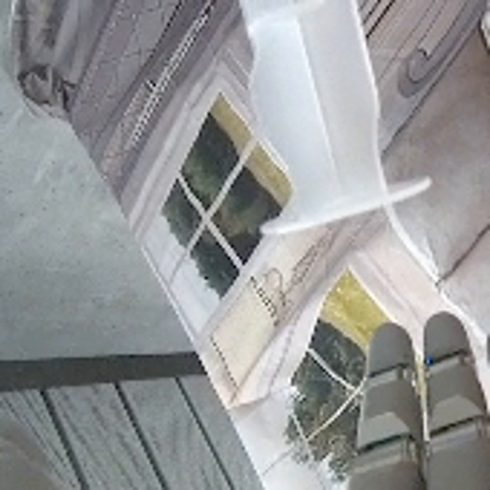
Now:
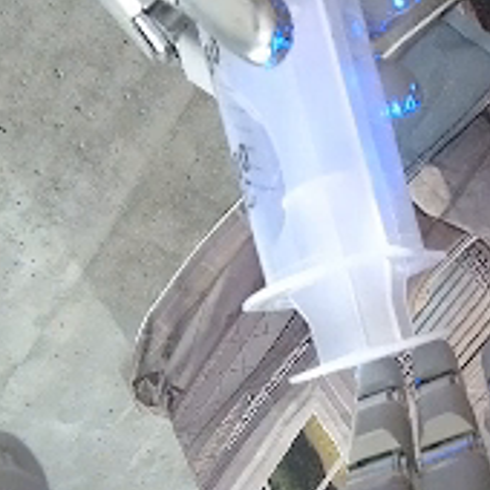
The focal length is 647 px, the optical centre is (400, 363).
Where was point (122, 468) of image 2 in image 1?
[27, 181]
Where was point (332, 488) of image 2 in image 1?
[249, 174]
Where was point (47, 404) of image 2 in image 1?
out of view
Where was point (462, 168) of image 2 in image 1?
out of view
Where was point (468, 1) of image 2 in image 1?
out of view
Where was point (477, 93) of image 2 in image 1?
out of view
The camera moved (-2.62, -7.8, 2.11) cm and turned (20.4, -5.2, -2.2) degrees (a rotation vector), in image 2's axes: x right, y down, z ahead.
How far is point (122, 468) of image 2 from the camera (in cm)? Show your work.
Match in image 1: (27, 181)
Lens distortion: small, but non-square pixels can throw off triangulation
Estimated depth ~ 128.3 cm
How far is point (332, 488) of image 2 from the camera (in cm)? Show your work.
Match in image 1: (249, 174)
Lens distortion: small, but non-square pixels can throw off triangulation
Estimated depth ~ 83.6 cm
